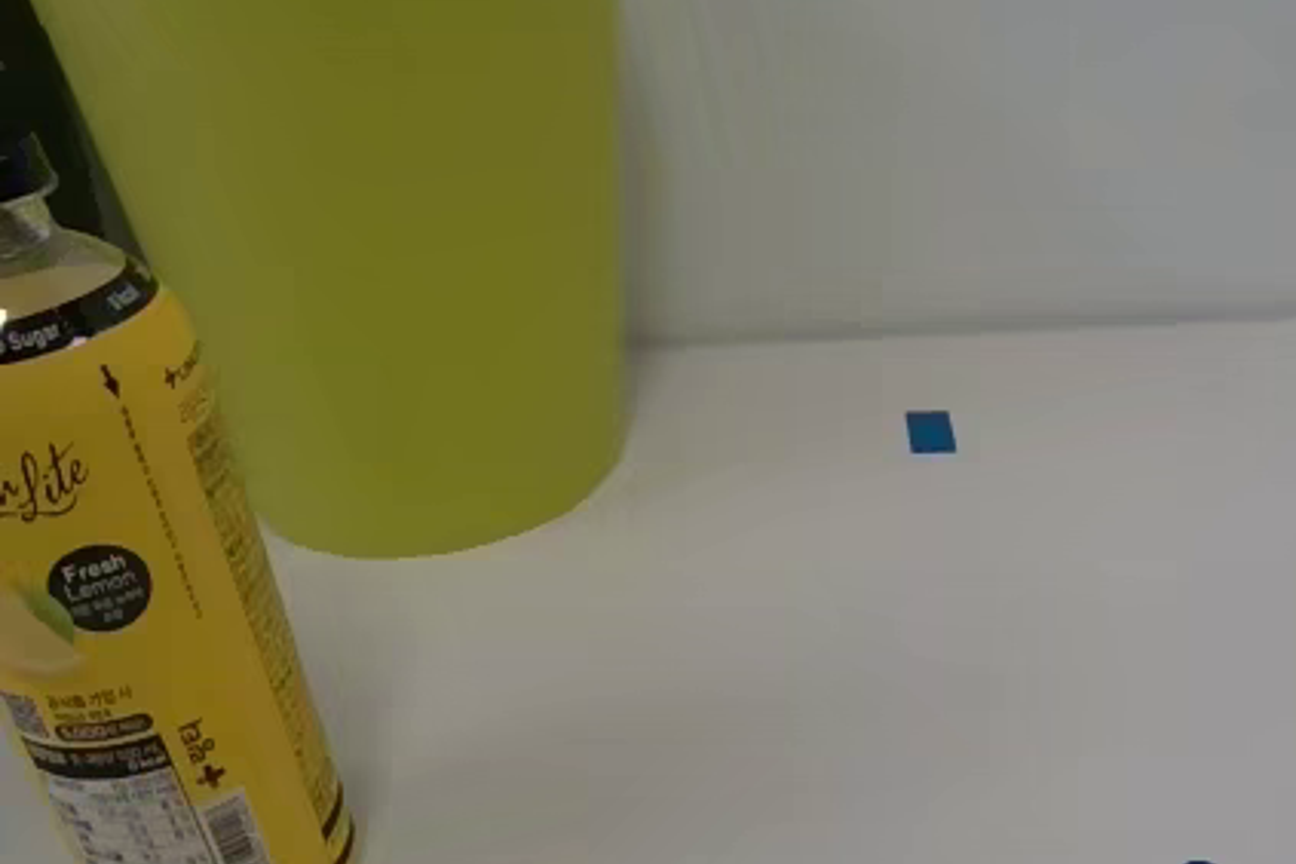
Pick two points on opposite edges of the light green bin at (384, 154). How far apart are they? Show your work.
Real size ~ 16.5 cm
Opposite edges: (128, 206), (617, 189)
Apparent size = sqrt((617 - 128)**2 + (206 - 189)**2) = 489 px
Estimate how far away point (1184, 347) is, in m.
0.573
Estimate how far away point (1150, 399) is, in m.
0.529
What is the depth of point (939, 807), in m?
0.331
